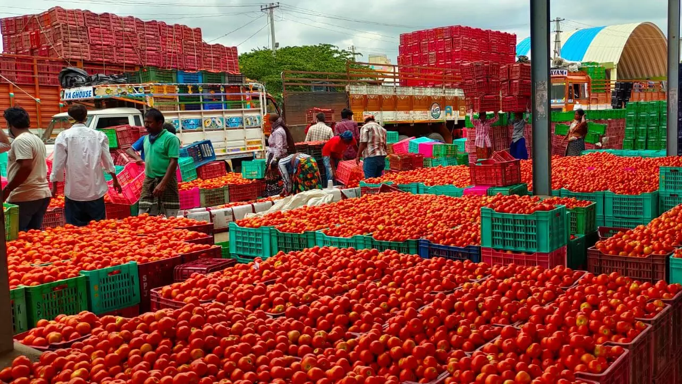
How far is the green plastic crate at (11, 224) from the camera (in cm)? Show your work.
Opposite edges: (10, 203), (11, 240)
True size ≈ 36.5 cm
Apparent size = √((11 − 10)² + (240 − 203)²) = 37 px
Focal length ≈ 630 px
Distance = focal length × true size / apparent size = 630 × 36.5 / 37 = 621.5 cm
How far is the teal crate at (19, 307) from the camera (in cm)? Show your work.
Opposite edges: (17, 287), (21, 332)
True size ≈ 30.4 cm
Apparent size = √((21 − 17)² + (332 − 287)²) = 45 px
Distance = focal length × true size / apparent size = 630 × 30.4 / 45 = 425.6 cm
